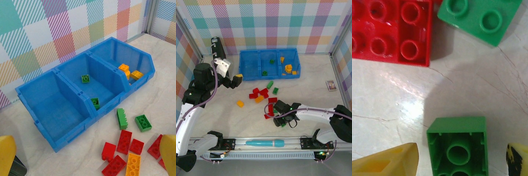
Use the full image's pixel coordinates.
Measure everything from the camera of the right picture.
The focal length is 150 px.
Aligning the TCP with the red lego at <384, 31> requires a shift to the left.
